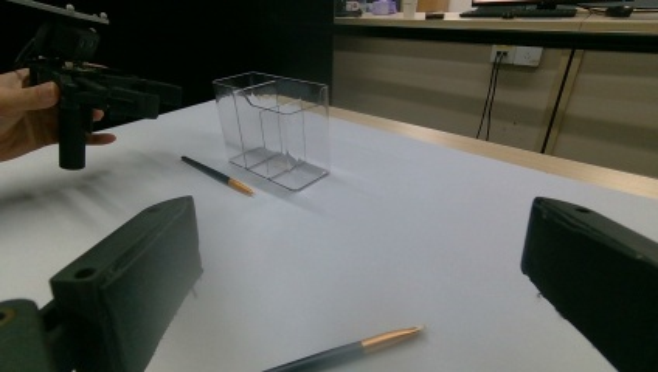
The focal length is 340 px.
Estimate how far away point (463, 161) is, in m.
0.405
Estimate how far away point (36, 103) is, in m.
0.296
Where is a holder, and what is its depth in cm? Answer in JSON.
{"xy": [277, 132], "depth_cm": 33.5}
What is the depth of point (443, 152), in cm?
43.0
